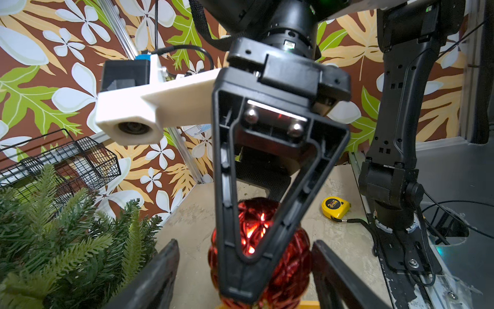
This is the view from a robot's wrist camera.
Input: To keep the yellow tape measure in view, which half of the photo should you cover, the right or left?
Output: left
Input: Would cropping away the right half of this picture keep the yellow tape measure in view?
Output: no
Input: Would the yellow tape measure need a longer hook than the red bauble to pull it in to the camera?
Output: yes
